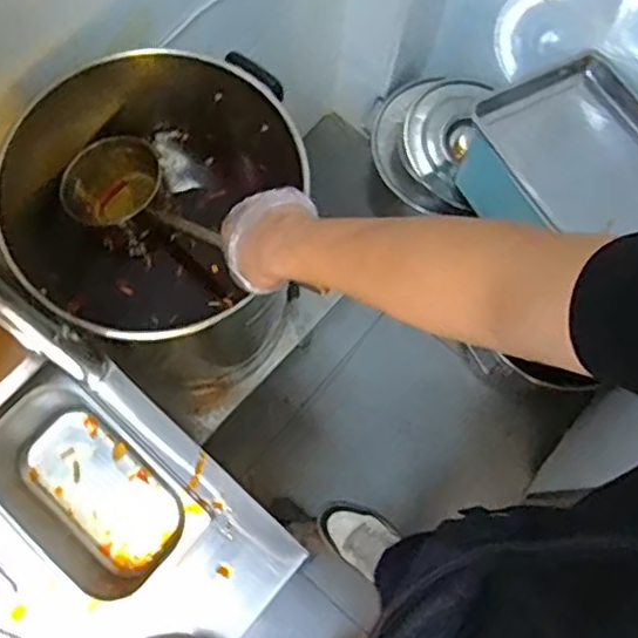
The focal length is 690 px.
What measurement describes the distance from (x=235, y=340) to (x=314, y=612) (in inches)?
25.26

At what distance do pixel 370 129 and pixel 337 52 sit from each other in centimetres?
18.4

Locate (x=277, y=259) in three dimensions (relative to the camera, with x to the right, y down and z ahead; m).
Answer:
(-0.036, -0.051, 0.590)

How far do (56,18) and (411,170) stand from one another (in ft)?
2.572

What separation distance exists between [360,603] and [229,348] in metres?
0.642

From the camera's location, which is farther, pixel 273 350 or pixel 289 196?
pixel 273 350

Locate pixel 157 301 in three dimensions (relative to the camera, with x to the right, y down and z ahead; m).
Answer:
(-0.221, -0.023, 0.941)

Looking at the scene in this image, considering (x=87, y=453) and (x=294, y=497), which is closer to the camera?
(x=87, y=453)

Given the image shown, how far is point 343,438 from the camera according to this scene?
1.511 meters

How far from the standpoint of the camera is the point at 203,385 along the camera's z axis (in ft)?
3.829

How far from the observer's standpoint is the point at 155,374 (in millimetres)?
1119

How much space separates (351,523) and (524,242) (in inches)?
43.51

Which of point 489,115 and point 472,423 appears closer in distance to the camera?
point 489,115

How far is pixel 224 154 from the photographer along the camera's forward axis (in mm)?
951

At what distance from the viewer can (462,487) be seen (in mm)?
1491

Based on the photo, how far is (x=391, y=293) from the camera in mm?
502

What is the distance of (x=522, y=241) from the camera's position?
422 mm

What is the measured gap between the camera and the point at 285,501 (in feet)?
4.869

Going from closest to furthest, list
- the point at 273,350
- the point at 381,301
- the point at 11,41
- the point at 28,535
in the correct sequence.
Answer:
the point at 381,301, the point at 28,535, the point at 273,350, the point at 11,41

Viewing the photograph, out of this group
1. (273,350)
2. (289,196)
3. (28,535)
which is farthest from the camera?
(273,350)

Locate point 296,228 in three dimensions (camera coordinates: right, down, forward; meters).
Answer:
(-0.019, -0.077, 0.580)

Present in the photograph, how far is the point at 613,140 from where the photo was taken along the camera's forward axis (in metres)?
1.232

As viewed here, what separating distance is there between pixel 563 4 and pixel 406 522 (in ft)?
3.528
